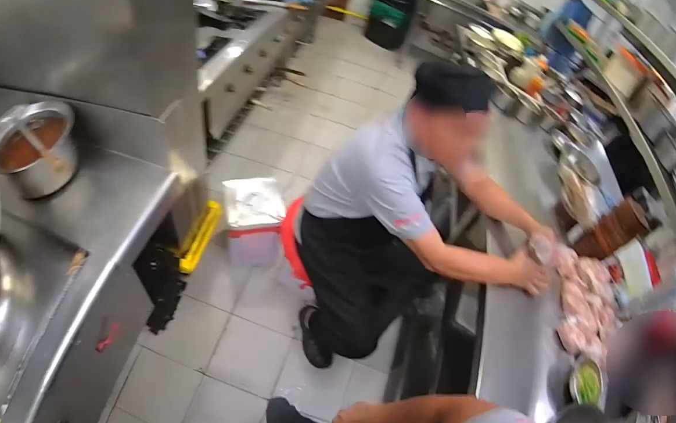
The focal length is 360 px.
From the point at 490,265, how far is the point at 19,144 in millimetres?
1418

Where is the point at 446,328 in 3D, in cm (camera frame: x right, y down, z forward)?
(38.5, 38.4, 115.4)

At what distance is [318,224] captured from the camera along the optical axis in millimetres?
1150

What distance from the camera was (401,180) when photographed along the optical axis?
0.86 m

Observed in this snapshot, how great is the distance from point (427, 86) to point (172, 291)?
127.1cm

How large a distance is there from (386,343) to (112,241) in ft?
4.14

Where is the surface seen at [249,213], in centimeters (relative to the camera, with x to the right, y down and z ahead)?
(-36.3, 0.4, 144.8)

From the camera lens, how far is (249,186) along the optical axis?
4.905 ft

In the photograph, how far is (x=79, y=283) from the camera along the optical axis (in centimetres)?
70.0

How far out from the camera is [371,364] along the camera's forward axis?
157.7 centimetres

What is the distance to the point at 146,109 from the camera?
0.85 metres

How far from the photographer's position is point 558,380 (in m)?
0.80

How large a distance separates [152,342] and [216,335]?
0.972 ft

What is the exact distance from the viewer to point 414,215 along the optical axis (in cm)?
85.2

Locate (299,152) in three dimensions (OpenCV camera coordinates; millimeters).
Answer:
(-235, -372, 2249)

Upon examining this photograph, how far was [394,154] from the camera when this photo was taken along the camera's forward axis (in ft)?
2.85

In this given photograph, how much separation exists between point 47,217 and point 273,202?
0.91 m

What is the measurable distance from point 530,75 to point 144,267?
2.17 m
